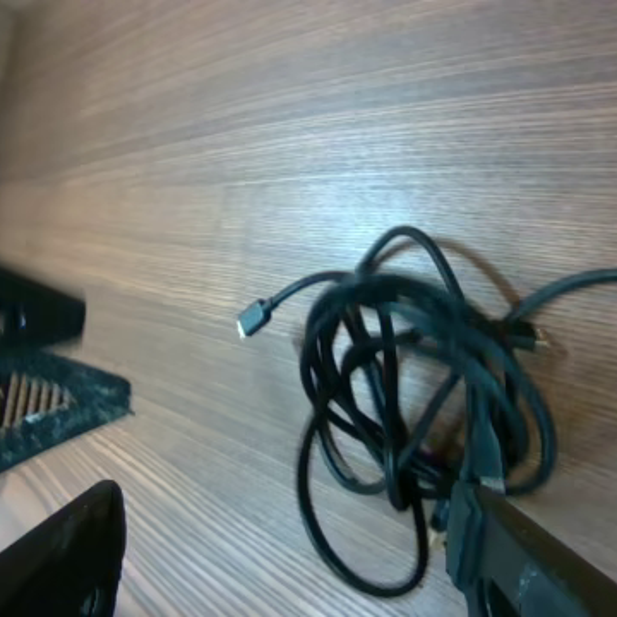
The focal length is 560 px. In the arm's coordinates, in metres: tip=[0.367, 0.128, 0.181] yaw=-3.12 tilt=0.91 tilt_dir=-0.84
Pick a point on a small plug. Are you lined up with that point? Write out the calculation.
Small plug: pixel (252, 319)
Spot straight below the gripper: (584, 462)
Error right in the picture ~ -0.203 m
Error up in the picture ~ 0.088 m
Picture right, in the arm's axes = (cos(yaw), sin(yaw)) = (cos(-3.12), sin(-3.12)) = (-1.000, -0.022)
Picture up, in the arm's axes = (-sin(yaw), cos(yaw)) = (0.022, -1.000)
Move = error right * picture right + error up * picture up = -0.203 * (-1.000, -0.022) + 0.088 * (0.022, -1.000) = (0.205, -0.084) m
Target = tip + move = (0.367, 0.128) + (0.205, -0.084) = (0.572, 0.044) m
Length of the move = sqrt(0.205**2 + (-0.084)**2) = 0.222 m
Lined up (within 0.02 m)? 0.222 >= 0.02, so no
